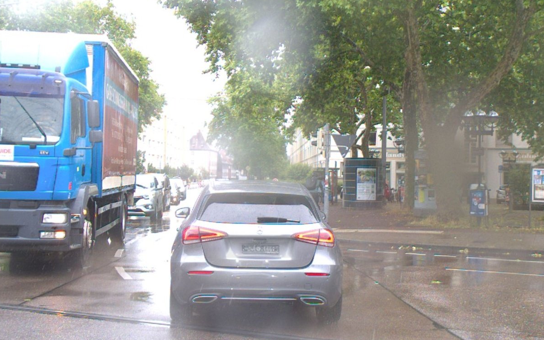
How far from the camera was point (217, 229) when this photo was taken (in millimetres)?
6918

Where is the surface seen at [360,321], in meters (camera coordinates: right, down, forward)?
(0.83, 1.36, 6.91)

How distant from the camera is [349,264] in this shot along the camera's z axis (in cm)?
694

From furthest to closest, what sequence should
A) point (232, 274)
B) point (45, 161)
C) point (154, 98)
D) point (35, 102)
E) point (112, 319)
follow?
point (154, 98) > point (35, 102) > point (45, 161) > point (112, 319) > point (232, 274)

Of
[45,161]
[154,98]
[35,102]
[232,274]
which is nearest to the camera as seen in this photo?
[232,274]

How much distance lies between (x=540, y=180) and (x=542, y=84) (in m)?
9.99

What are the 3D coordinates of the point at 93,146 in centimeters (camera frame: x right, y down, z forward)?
(-317, -39, 1296)

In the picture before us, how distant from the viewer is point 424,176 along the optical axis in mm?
31619

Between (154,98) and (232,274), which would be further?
(154,98)

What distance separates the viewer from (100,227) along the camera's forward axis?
13505 millimetres

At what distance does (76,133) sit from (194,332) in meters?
5.21

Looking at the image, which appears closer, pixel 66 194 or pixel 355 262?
pixel 355 262

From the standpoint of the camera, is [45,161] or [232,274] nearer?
[232,274]

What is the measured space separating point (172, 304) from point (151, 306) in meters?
0.24

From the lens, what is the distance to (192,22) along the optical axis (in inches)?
1006

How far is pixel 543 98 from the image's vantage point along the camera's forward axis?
31.4 m

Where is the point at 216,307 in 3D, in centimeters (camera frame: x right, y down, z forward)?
(-52, 122, 682)

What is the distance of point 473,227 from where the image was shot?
2457 cm

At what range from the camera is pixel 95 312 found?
313 inches

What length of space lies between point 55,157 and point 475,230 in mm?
15763

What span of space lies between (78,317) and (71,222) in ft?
11.4

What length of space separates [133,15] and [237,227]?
220ft

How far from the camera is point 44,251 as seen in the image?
10.7 metres
